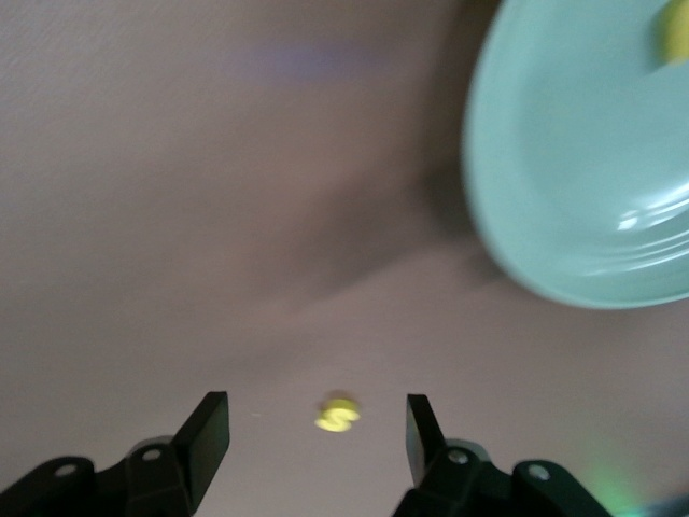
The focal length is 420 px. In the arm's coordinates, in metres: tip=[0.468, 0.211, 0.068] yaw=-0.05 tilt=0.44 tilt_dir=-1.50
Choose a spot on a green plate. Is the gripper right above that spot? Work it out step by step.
Green plate: at (581, 182)
Going straight down, the gripper lands at: (317, 297)
Offset right in the picture ≈ 0.128 m
Offset up in the picture ≈ 0.064 m
Picture right, in the arm's axes = (cos(yaw), sin(yaw)) = (cos(-0.05), sin(-0.05)) = (0.999, -0.050)
Picture up, in the arm's axes = (-sin(yaw), cos(yaw)) = (0.050, 0.999)
Move = offset right × picture right + offset up × picture up = 0.128 × (0.999, -0.050) + 0.064 × (0.050, 0.999) = (0.131, 0.058) m
Goal = tip + move = (0.468, 0.211) + (0.131, 0.058) = (0.599, 0.269) m
Length of the move = √(0.131² + 0.058²) = 0.143 m
Lined up (within 0.02 m)? 0.143 ≥ 0.02, so no
